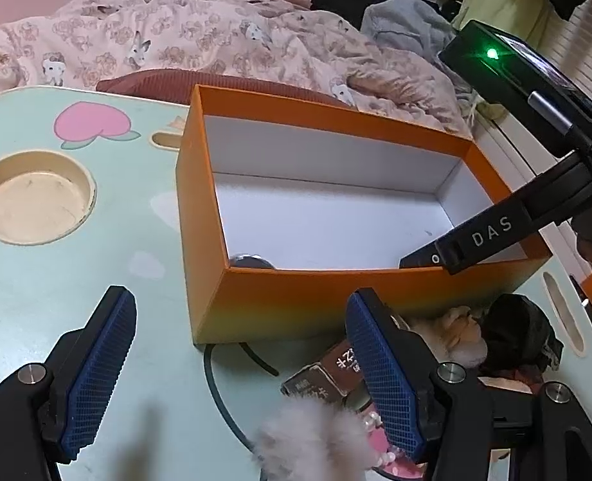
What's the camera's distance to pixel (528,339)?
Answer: Around 21.5 centimeters.
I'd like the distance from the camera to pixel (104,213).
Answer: Around 21.3 centimeters.
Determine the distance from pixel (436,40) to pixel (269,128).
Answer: Around 113.2 centimeters.
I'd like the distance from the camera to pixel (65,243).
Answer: Around 19.1 centimeters.
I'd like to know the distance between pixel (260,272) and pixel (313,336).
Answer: Around 8.1 centimeters.
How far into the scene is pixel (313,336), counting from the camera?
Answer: Around 21.3 centimeters.
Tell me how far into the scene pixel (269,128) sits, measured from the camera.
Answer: Around 25.2 centimeters.
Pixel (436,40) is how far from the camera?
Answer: Around 111.0 centimeters.
